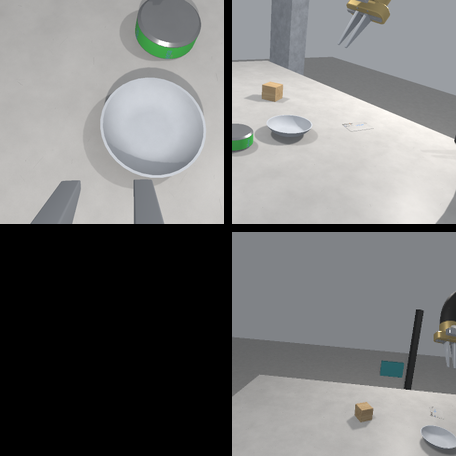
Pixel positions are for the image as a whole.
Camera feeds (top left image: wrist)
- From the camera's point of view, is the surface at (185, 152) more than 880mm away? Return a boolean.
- False
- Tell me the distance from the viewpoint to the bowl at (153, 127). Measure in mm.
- 380mm
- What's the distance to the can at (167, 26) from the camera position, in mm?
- 402mm
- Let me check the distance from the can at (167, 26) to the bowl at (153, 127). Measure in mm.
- 132mm
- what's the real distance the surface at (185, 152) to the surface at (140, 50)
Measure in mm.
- 154mm
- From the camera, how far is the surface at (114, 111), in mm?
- 375mm
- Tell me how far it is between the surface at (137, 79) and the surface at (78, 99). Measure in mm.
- 77mm
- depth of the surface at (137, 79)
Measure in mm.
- 379mm
